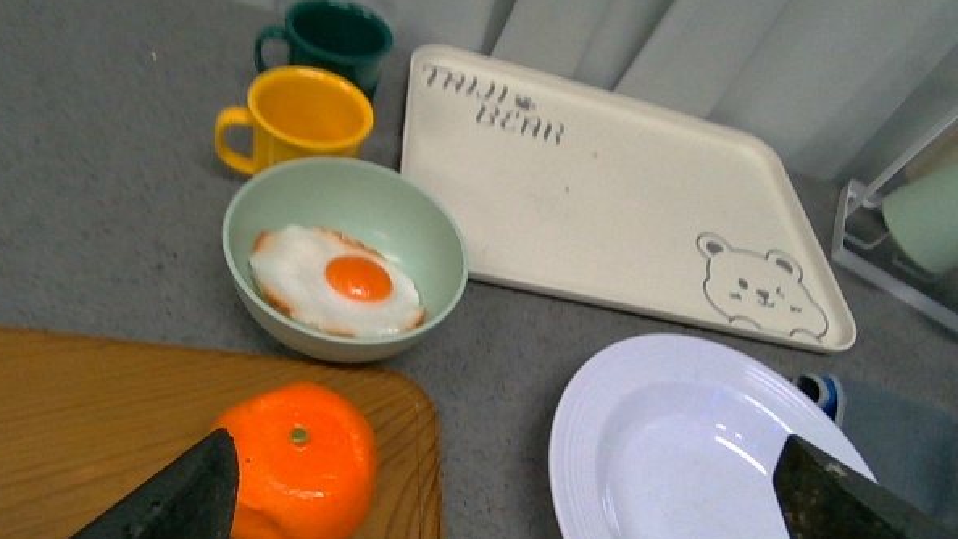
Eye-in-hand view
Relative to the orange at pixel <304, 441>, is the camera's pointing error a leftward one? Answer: No
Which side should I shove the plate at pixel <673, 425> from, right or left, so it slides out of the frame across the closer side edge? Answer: Left
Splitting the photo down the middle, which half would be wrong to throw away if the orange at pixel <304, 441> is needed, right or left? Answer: Left
